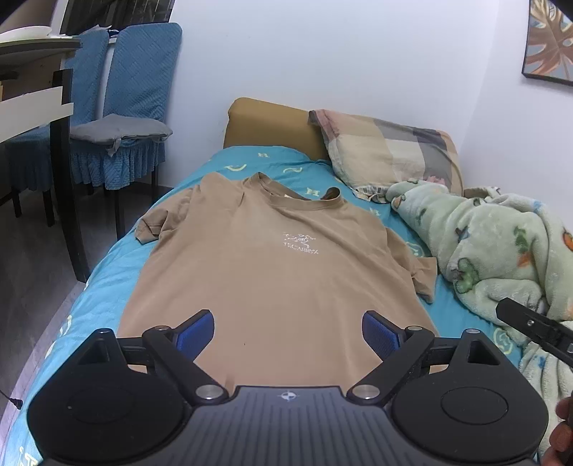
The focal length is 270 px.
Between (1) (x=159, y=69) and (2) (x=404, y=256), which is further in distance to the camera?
(1) (x=159, y=69)

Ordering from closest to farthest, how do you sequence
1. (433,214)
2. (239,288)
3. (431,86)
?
(239,288), (433,214), (431,86)

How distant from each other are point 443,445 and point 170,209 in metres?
0.49

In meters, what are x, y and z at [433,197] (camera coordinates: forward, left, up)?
(0.632, -0.385, 0.136)

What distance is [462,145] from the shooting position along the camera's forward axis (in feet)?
3.62

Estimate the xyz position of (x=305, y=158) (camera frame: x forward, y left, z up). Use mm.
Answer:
(977, -61, 339)

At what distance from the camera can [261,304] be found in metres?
0.34

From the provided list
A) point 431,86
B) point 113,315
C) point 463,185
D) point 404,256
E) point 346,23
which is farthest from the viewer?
point 463,185

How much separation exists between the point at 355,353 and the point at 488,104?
4.393 ft

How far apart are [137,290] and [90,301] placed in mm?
75

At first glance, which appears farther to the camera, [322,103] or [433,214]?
[322,103]

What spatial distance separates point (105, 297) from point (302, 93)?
1087 millimetres

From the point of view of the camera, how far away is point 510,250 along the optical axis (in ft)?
1.33

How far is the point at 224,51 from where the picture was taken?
0.92 metres

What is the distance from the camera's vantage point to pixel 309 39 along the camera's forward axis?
0.89 metres

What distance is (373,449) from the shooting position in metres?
0.04

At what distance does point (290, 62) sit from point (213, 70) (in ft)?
1.12

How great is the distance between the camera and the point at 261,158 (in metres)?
0.86

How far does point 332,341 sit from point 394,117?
3.680ft

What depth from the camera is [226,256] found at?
15.85 inches

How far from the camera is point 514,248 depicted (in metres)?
0.40

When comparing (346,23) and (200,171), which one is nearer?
(200,171)

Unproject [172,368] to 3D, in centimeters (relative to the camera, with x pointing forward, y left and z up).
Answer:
(6.8, 3.4, -3.5)
